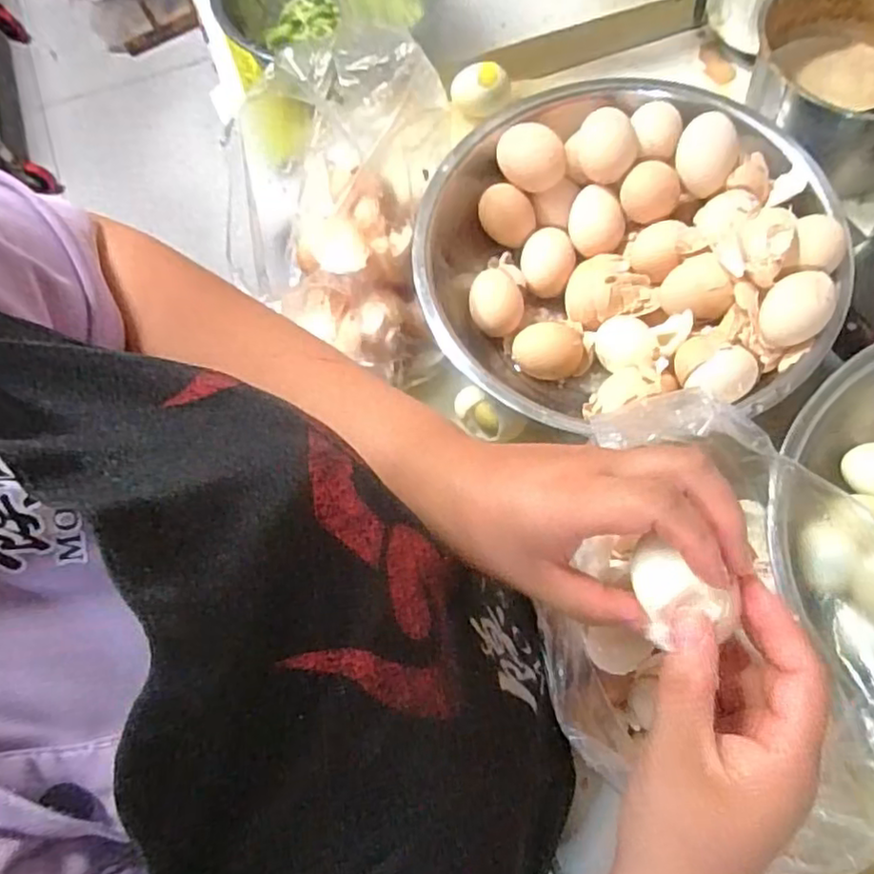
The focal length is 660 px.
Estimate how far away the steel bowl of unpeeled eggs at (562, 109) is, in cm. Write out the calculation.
Edge pixels: (413, 257), (853, 257)
Real span ~ 32.8 cm
Span in the image = 853 - 413 = 440 px
Distance = focal length * real span / span in the image = 660 * 32.8 / 440 = 49.2 cm
